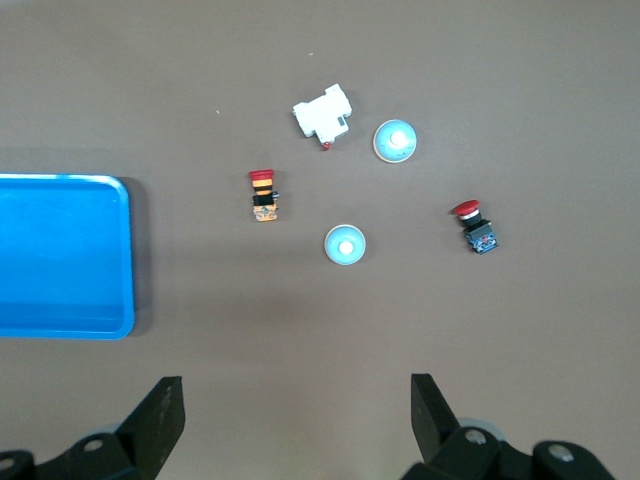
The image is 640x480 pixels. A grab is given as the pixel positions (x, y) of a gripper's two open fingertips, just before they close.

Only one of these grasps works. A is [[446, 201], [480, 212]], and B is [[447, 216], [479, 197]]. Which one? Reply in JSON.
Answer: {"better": "B", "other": "slips"}

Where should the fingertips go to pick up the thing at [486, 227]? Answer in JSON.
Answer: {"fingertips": [[456, 234], [490, 217]]}

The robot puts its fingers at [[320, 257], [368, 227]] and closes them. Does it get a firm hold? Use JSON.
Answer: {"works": true}

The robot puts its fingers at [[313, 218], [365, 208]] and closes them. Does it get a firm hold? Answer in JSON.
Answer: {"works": false, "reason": "misses"}

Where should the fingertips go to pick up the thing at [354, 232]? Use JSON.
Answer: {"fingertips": [[319, 248], [370, 238]]}

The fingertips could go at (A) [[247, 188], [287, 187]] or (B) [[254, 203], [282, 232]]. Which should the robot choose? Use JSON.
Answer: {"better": "A", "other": "finger_hits_object"}

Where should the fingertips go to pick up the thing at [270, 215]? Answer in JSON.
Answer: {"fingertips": [[248, 196], [285, 193]]}

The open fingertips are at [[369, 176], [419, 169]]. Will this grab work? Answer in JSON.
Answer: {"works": false, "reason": "misses"}

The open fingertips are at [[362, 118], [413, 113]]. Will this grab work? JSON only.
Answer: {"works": false, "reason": "slips"}

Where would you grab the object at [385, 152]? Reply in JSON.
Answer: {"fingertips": [[377, 120], [409, 163]]}

